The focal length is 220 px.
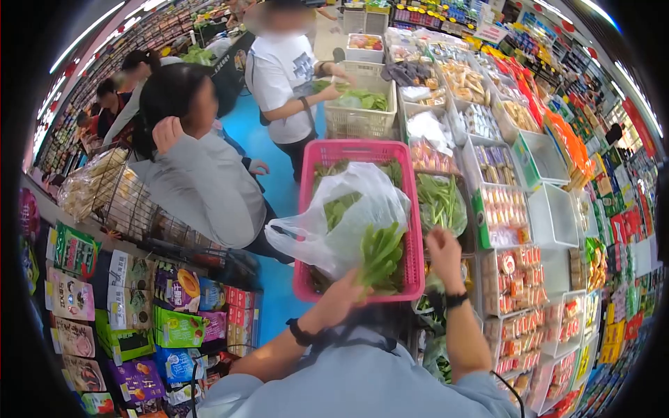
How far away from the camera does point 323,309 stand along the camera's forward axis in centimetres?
37.5

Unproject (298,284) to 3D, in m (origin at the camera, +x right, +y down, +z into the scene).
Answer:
(-0.147, 0.226, 0.632)

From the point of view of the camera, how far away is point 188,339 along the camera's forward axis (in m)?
0.674

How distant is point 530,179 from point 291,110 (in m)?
1.169

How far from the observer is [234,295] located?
4.050 ft

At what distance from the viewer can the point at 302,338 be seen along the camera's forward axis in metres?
0.370

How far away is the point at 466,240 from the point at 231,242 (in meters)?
0.911

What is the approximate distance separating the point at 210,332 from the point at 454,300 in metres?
1.257

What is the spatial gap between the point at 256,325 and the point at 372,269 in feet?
4.466

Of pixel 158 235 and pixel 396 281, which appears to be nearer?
pixel 396 281

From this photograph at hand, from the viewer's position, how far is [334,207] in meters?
0.753

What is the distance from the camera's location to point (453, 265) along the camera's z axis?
43.8cm

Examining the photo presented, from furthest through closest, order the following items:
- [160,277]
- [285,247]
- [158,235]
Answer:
[158,235] > [160,277] > [285,247]

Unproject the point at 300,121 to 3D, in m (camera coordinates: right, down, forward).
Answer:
(-0.234, -0.474, 1.033)

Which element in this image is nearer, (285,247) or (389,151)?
(285,247)

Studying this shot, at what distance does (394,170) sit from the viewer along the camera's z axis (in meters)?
0.858

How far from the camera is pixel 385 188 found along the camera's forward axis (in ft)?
2.307

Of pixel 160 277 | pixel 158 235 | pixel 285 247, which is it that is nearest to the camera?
pixel 285 247

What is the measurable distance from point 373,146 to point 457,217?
44.9 cm

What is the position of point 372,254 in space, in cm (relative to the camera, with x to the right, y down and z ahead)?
(4.8, 7.5, 37.4)

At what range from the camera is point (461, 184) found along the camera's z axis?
0.915 m

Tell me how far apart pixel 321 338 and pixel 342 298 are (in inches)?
4.37
